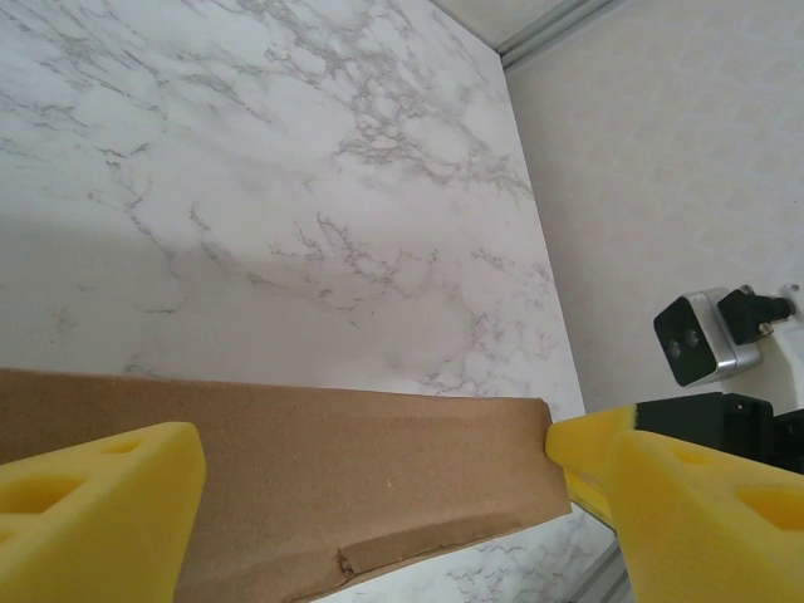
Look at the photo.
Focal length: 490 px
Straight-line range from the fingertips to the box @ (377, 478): 5 centimetres.
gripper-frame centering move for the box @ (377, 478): Left: 1 centimetre; down: 4 centimetres.
